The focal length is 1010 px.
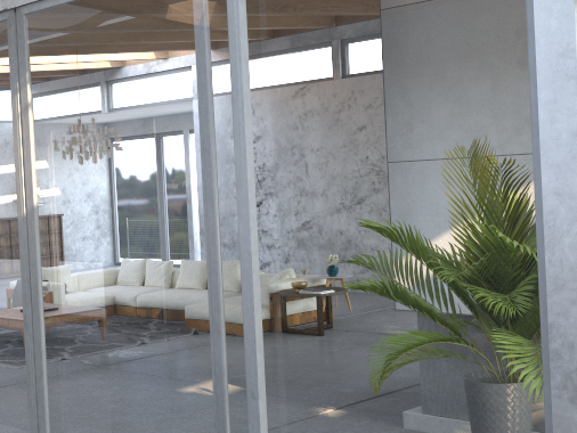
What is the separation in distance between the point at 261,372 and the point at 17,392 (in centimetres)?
207

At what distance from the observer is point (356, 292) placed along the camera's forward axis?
4.38 meters

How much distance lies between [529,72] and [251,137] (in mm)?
1381

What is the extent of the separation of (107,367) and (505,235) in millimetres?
2483

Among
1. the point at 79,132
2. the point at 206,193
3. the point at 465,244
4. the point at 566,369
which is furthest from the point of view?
the point at 79,132

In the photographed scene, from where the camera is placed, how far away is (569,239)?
363cm

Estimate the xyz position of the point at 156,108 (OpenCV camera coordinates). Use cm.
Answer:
(-66, -54, 504)

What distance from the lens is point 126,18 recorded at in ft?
16.9

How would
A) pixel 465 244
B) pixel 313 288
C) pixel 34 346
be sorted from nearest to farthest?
1. pixel 465 244
2. pixel 313 288
3. pixel 34 346

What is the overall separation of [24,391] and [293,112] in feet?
8.70

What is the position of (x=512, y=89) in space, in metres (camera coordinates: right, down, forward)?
(0.83, -0.47, 3.84)

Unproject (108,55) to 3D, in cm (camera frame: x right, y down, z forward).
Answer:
(-95, -85, 527)

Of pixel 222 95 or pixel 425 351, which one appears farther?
pixel 222 95

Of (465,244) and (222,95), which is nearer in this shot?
(465,244)

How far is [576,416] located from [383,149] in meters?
1.29

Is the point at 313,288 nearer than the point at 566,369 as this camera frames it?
No

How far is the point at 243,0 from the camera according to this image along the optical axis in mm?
4636

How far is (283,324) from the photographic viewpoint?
4.68 meters

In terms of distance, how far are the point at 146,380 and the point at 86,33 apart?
74.3 inches

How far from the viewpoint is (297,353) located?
182 inches

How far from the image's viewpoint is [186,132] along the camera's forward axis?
4.91 meters

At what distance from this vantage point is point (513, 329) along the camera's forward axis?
12.8 feet

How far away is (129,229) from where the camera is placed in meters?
5.25
